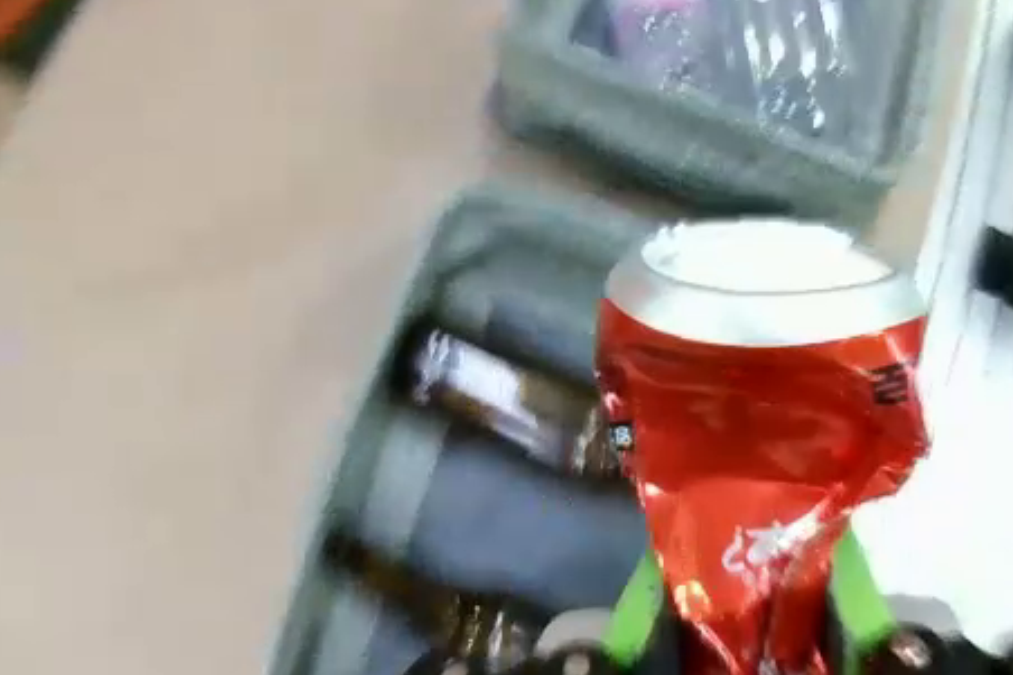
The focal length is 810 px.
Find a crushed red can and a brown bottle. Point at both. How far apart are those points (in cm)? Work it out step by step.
Crushed red can: at (760, 344), depth ~ 11.6 cm
Brown bottle: at (547, 418), depth ~ 38.6 cm
Offset across the image ~ 6.2 cm
Depth offset = 38.6 - 11.6 = 27.0 cm
Total distance = sqrt(offset across the image**2 + depth offset**2) = sqrt(6.2**2 + 27.0**2) = 27.7 cm
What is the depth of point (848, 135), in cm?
45.8
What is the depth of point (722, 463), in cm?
12.7
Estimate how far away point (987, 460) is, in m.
0.58
